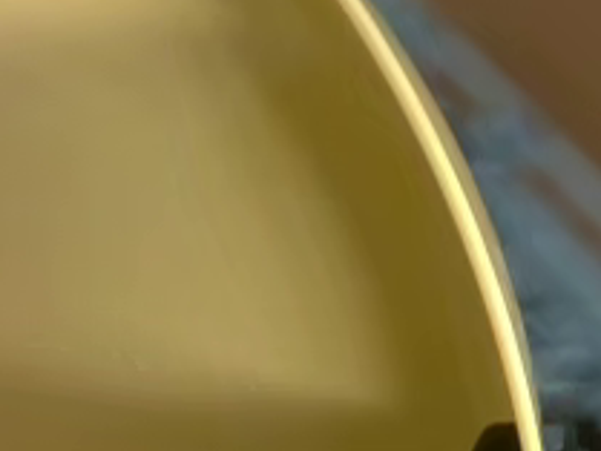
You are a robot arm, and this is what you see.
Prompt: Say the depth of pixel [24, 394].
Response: ~15.6 centimeters

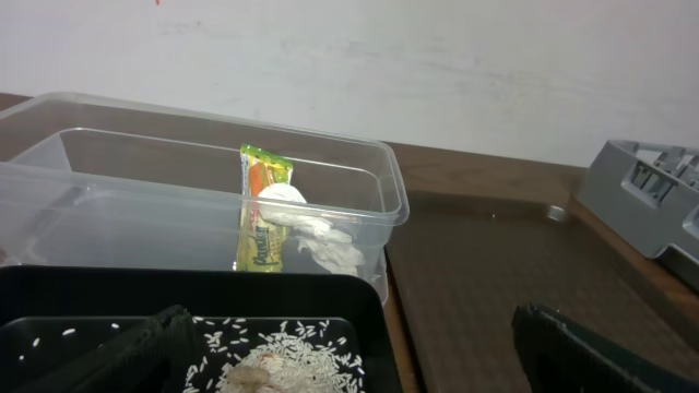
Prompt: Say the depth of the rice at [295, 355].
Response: ~25.4 centimeters

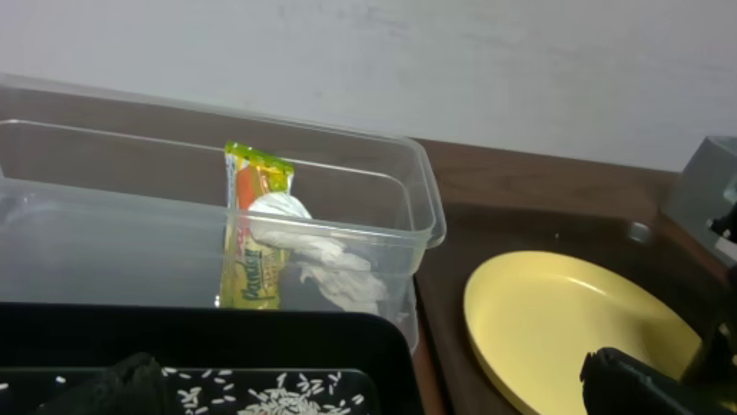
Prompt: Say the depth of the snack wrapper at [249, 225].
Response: ~24.6 centimeters

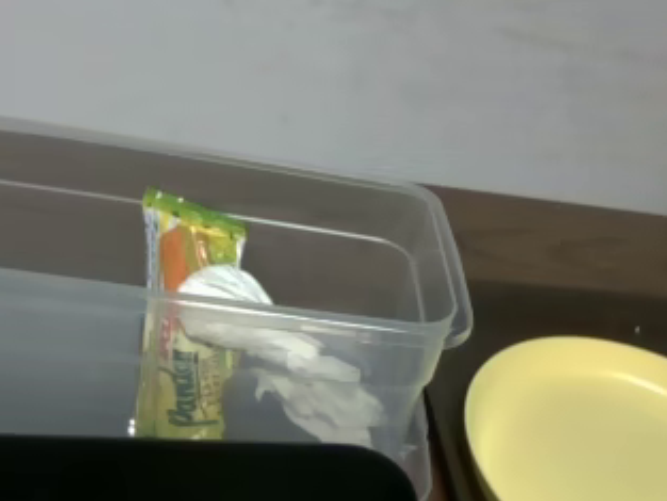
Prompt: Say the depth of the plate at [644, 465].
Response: ~34.1 centimeters

